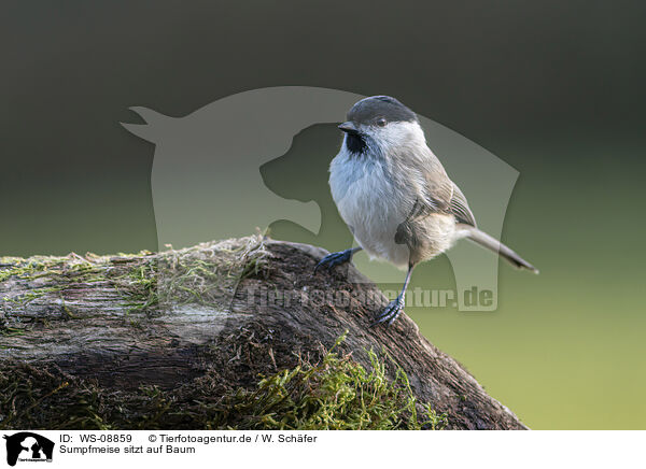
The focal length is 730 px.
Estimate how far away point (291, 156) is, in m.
0.277
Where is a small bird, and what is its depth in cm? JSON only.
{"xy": [398, 195], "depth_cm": 27.1}
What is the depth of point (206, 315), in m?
0.225
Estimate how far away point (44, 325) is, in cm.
22.0
